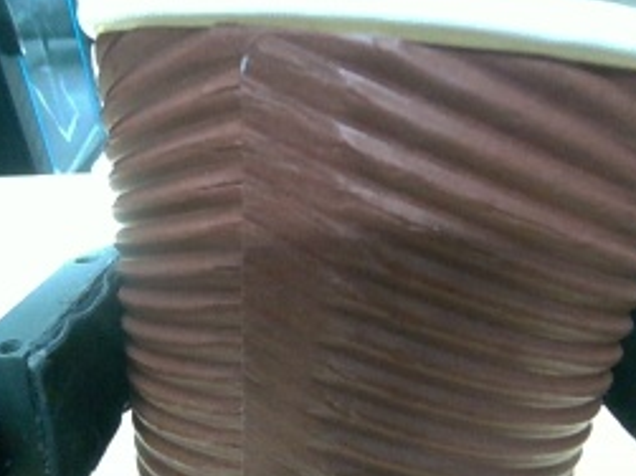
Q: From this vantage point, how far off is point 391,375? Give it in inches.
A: Roughly 2.5 in
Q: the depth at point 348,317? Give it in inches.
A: Roughly 2.4 in
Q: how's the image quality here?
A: It's soft and a bit blurry, with the bright background areas blown out.
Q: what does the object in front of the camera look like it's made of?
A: It looks like paper or cardboard with a corrugated outer layer.
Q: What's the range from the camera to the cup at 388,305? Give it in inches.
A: Roughly 2.4 in
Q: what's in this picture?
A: A close-up of a brown ribbed cup with a pale rim, with dark gripper parts on either side of it and a bright surface behind.
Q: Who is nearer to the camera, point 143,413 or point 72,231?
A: Point 143,413
